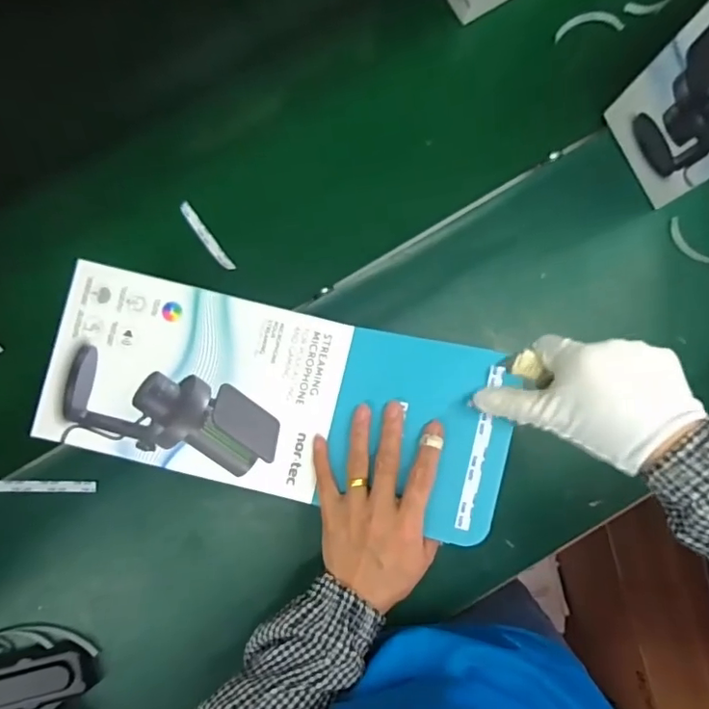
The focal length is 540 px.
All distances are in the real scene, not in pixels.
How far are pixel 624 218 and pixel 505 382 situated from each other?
12.20 inches

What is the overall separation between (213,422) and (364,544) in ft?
0.51

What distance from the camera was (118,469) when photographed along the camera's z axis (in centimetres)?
53.0

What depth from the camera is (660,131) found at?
1.842 ft

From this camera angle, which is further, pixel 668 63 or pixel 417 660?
pixel 668 63

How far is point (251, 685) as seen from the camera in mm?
336

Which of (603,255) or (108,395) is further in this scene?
(603,255)

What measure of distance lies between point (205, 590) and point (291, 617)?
0.685 ft

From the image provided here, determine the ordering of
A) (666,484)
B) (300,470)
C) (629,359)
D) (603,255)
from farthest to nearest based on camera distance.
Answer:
(603,255) → (300,470) → (629,359) → (666,484)

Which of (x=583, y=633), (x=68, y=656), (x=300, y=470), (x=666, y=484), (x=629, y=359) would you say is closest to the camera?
(x=666, y=484)

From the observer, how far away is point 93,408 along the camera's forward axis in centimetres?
42.3

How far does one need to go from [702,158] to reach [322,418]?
41.9cm

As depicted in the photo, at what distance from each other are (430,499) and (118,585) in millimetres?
352

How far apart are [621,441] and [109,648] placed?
510mm

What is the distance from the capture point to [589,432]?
353 mm

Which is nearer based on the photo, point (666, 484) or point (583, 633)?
point (666, 484)

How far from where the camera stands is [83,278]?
0.45 meters

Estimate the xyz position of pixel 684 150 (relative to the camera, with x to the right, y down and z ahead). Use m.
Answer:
(0.302, -0.181, 0.546)

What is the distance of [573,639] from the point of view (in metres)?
1.08

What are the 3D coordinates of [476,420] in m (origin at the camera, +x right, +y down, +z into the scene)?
(0.089, 0.053, 0.404)

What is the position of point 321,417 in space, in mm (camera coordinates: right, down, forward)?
(-29, 55, 435)

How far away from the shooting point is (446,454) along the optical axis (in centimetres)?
39.9

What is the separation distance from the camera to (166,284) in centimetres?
44.9
